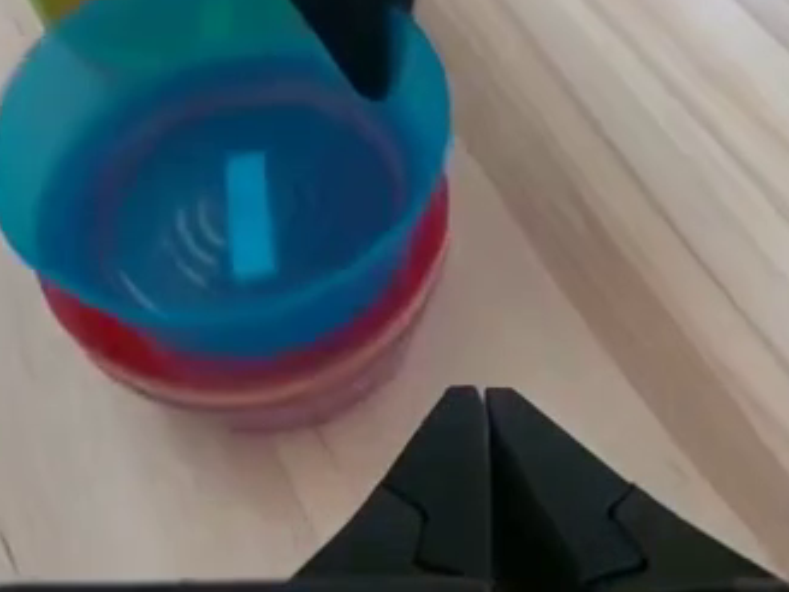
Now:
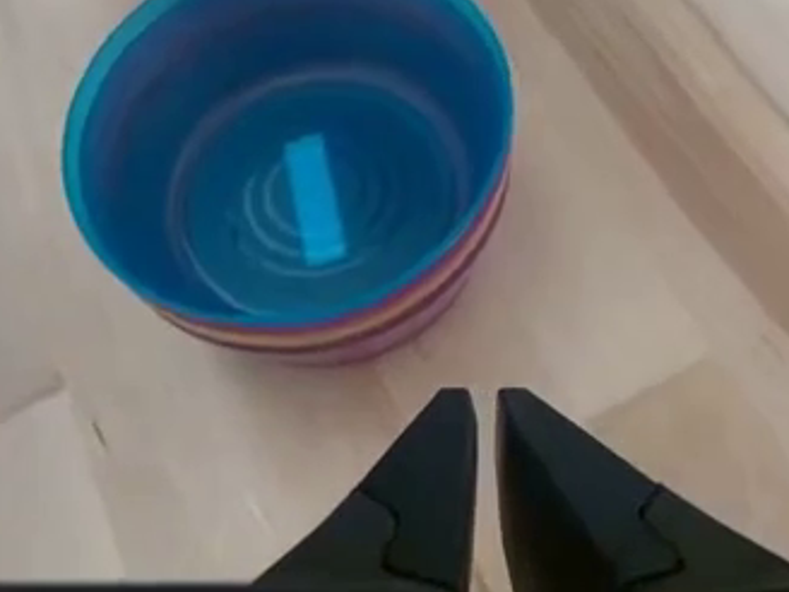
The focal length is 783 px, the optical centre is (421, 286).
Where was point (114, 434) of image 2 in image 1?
[22, 548]
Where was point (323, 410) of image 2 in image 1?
[237, 525]
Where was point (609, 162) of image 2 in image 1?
[523, 283]
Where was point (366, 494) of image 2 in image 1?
on the gripper
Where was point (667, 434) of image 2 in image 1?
hidden
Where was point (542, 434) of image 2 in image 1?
on the gripper
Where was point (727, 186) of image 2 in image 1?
[632, 309]
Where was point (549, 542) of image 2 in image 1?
on the gripper
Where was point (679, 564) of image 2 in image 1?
on the gripper
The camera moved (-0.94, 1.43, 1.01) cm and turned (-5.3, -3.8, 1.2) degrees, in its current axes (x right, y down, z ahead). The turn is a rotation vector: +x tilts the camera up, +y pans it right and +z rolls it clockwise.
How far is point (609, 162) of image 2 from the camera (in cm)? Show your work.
In image 1: (523, 283)
Lens distortion: small
With the camera's turn undone = (523, 283) rotated by (5.3, 3.8, -1.2) degrees = (576, 207)
Parallax in y = 207 − 162 = 45 px
Pixels from centre = 207 − 286 = -79 px
Depth = (focal length × move down − pixels from centre × move ahead) ÷ parallax = (783 × 1.43 − (-79) × 1.01) ÷ 45 = (1119.69 − (-79.79)) ÷ 45 = 1199.48 ÷ 45 = 26.7 cm
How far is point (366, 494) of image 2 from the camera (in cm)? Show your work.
In image 1: it moves with the camera, so can't triangulate
Depth by eye ≈ 7.3 cm
